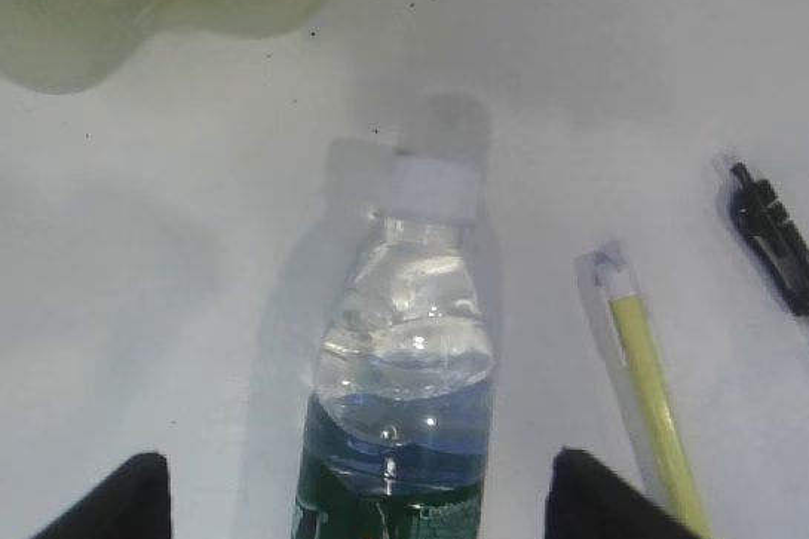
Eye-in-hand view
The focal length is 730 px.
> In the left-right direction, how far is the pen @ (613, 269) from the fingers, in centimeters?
9.2 cm right
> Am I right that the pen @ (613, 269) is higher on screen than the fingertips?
Yes
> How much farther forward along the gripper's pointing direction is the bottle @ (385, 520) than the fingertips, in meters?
~0.075 m
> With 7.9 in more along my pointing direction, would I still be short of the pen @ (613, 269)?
No
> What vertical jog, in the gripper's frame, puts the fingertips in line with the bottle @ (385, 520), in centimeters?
5.9 cm down
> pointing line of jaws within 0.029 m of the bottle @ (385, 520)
No
